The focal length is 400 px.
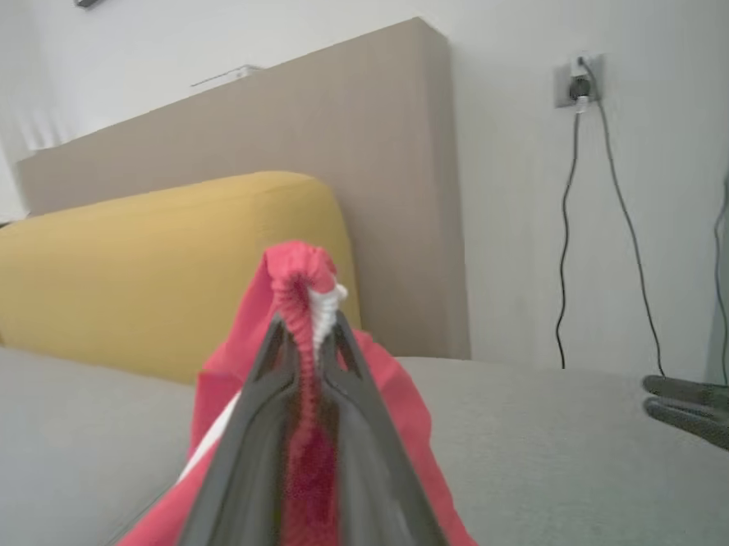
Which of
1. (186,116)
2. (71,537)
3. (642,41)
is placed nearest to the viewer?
(71,537)

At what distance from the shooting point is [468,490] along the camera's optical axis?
0.372m

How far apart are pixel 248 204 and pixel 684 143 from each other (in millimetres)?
861

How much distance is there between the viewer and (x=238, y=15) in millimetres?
1117

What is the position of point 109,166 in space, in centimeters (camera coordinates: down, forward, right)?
(-33.1, 114.1, -78.2)

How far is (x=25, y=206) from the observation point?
1.366 meters

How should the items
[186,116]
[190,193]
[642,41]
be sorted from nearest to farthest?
[190,193] < [642,41] < [186,116]

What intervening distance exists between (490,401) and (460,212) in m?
0.653

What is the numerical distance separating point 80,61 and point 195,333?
4.447 feet

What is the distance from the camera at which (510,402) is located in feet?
1.647

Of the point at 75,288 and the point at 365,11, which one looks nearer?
the point at 75,288

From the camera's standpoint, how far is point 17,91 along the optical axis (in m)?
1.340

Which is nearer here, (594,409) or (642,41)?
(594,409)

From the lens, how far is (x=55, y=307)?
914mm

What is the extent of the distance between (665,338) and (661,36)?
0.635 metres

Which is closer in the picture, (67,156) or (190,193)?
(190,193)

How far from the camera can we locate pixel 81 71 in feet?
4.572

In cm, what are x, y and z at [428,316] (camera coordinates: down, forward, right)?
(9.8, 90.5, 13.8)

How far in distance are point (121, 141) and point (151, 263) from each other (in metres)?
0.598

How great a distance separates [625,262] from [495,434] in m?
0.714

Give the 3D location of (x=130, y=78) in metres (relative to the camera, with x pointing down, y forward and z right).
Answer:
(-0.693, 1.320, -0.822)

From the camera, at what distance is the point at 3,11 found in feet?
4.267

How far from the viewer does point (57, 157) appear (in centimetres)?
121.7
